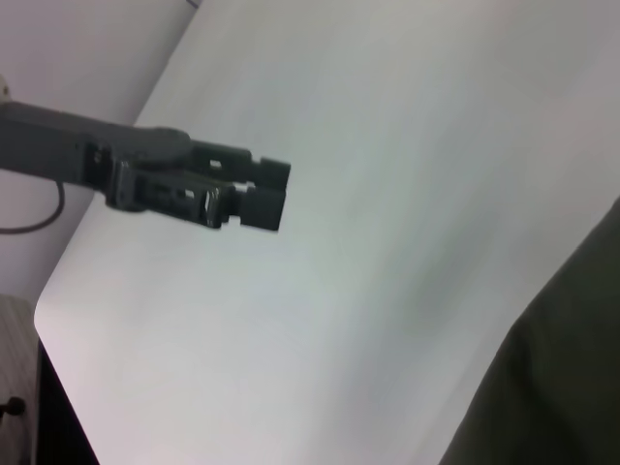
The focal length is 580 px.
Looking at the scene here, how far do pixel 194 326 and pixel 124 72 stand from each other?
33.5cm

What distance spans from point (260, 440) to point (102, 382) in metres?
0.21

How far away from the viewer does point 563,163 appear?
11.92 inches

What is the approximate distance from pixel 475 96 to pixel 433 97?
0.101 ft

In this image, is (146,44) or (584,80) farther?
(146,44)

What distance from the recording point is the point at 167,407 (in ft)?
1.51

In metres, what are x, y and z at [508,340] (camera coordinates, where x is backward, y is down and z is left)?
(-0.284, 0.051, -0.092)

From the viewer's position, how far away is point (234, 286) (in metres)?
0.46

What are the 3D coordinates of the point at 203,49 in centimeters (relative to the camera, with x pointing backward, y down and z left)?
(-61.5, -19.3, 11.6)

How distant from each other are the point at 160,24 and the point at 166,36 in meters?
0.01

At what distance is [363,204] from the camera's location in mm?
391

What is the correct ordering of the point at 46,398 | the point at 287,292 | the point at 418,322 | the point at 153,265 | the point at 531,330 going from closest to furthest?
1. the point at 531,330
2. the point at 418,322
3. the point at 287,292
4. the point at 153,265
5. the point at 46,398

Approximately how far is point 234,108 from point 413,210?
0.24 m

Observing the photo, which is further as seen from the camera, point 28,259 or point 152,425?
point 28,259

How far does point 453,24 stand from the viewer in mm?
389

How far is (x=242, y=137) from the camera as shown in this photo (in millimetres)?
515

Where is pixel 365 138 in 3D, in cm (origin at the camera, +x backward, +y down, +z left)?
(-41.1, -6.8, -3.5)

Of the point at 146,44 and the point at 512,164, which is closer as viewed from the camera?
the point at 512,164

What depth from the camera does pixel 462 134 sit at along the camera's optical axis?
35.4cm

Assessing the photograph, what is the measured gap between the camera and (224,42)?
0.59 metres

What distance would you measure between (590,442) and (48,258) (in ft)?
2.06

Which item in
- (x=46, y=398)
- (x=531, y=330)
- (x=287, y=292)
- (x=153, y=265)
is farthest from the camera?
(x=46, y=398)

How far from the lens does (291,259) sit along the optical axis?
42.2cm
